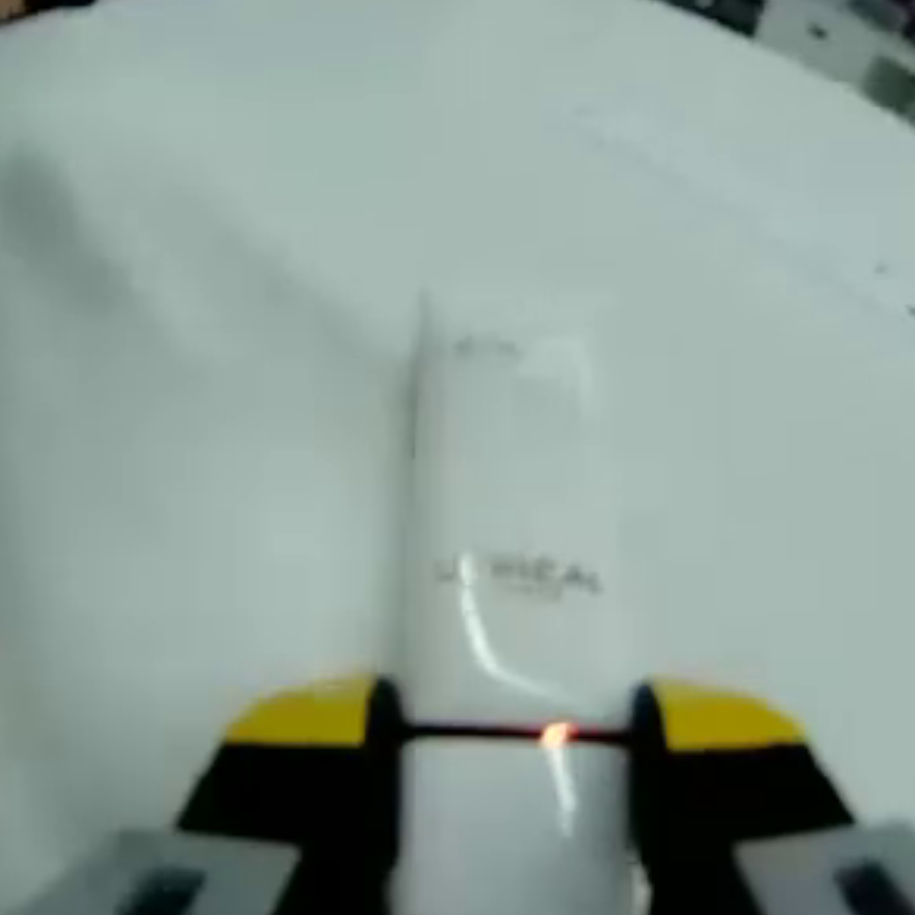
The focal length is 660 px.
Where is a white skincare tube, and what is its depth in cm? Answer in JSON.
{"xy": [510, 674], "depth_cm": 10.1}
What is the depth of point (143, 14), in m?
0.42
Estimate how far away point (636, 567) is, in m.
0.15
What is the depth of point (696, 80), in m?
0.50
